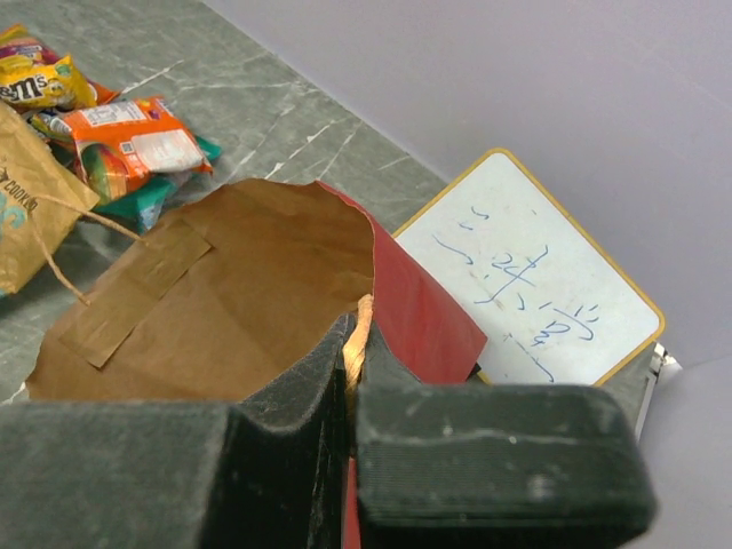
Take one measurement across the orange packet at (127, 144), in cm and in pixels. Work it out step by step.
Real span ≈ 12.7 cm
Edge pixels: (75, 161), (186, 127)
Apparent span = √((186 - 75)² + (161 - 127)²) = 116 px
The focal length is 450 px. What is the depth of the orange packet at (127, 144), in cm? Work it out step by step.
Distance from the camera = focal length × real span / apparent span = 450 × 12.7 / 116 = 49.3 cm
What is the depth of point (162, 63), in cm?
64.3
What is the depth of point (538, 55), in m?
0.51
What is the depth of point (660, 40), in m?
0.43
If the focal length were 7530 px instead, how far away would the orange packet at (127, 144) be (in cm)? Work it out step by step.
Distance from the camera = focal length × real span / apparent span = 7530 × 12.7 / 116 = 824.4 cm
